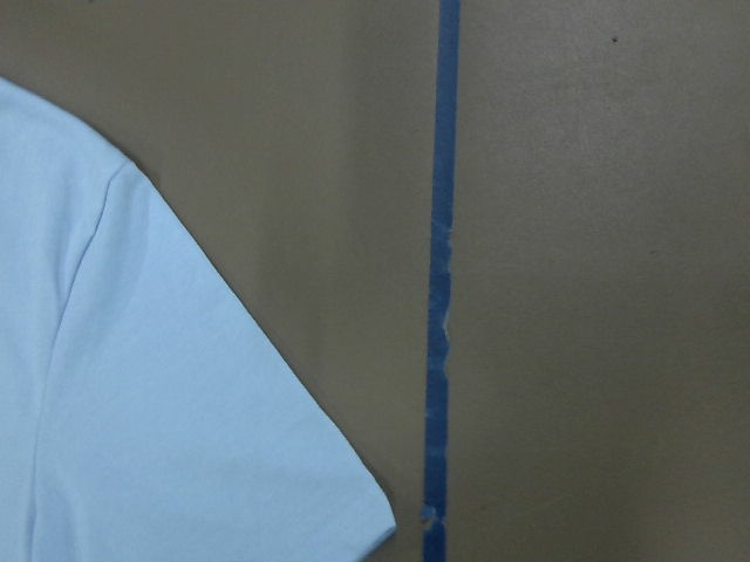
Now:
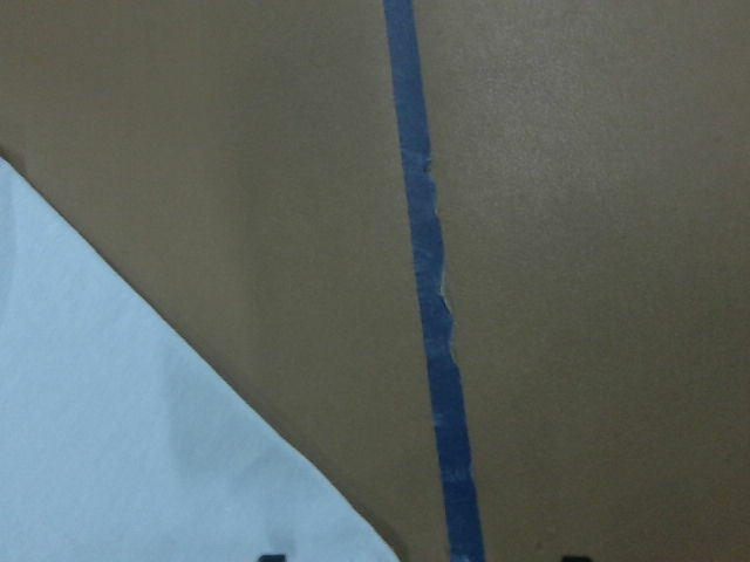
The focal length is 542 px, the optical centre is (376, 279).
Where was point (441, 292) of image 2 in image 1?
[444, 326]
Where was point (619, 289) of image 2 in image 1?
[566, 345]
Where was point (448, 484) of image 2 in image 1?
[428, 457]
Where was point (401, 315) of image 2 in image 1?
[414, 337]
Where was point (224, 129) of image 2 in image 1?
[308, 181]
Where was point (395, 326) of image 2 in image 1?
[409, 344]
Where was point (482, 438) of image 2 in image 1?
[456, 430]
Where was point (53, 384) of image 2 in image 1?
[164, 345]
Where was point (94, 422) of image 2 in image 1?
[191, 376]
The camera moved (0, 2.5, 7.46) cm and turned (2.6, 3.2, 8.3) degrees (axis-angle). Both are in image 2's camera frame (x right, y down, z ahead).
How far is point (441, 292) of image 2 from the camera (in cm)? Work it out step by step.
Same point in image 1: (444, 326)
Lens distortion: small
With the camera's turn undone = (444, 326) rotated by (-2.6, -3.2, -8.3) degrees = (422, 342)
Disparity in y = 342 - 292 = 50 px
Pixels from centre = 342 - 279 = 63 px
Depth = (focal length × move down - pixels from centre × move ahead) / disparity = (542 × 2.5 - 63 × 7.46) / 50 = (1355 - 469.98) / 50 = 885.02 / 50 = 17.7 cm
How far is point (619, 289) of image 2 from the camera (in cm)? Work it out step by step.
Same point in image 1: (566, 345)
Lens distortion: small
With the camera's turn undone = (566, 345) rotated by (-2.6, -3.2, -8.3) degrees = (543, 343)
Disparity in x = 543 - 619 = -76 px
Pixels from centre = 543 - 376 = 167 px
Depth = (focal length × move right - pixels from centre × move ahead) / disparity = (542 × 0 - 167 × 7.46) / (-76) = (0 - 1245.82) / (-76) = -1245.82 / (-76) = 16.4 cm
